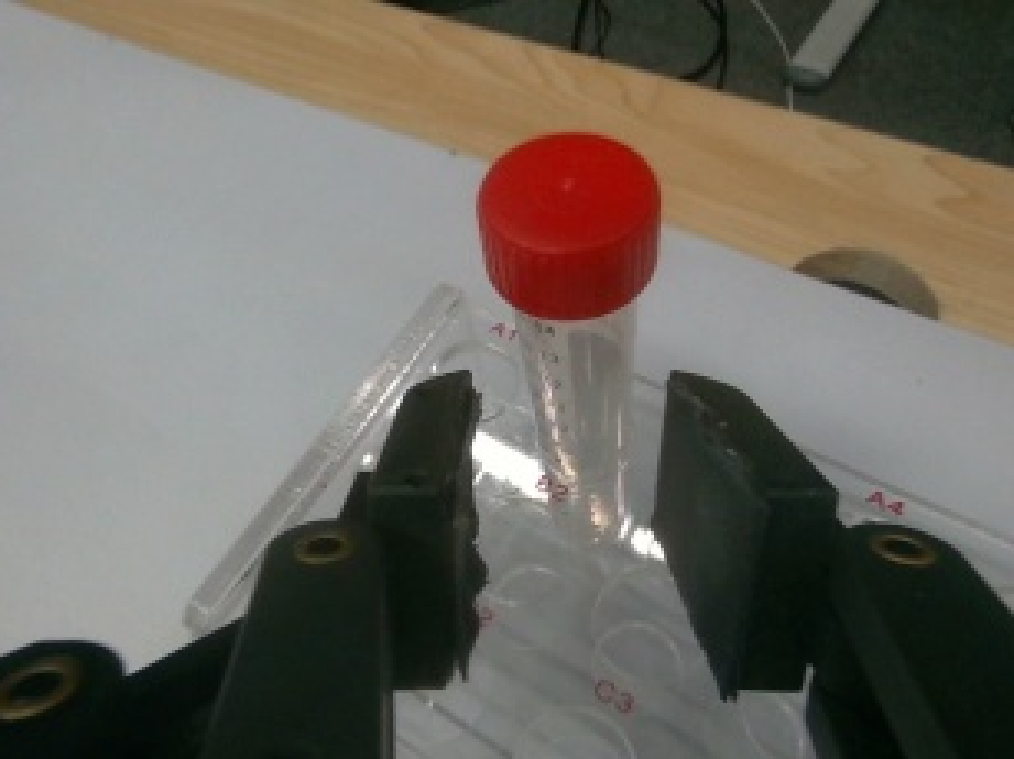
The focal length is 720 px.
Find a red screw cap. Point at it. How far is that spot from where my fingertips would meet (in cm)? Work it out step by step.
Where the fingertips would meet: pixel (554, 437), depth: about 11.2 cm
Red screw cap: pixel (569, 189), depth: about 7.9 cm
Forward = object depth - fingertip depth = 7.9 - 11.2 = -3.3 cm
Right of the fingertips: about -0.1 cm
Down from the fingertips: about -2.9 cm
Straight-line distance = sqrt(forward^2 + right^2 + down^2) = sqrt((-3.3)^2 + (-0.1)^2 + (-2.9)^2) = 4.4 cm
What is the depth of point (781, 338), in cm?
21.6
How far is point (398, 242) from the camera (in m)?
0.252
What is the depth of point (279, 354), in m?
0.233
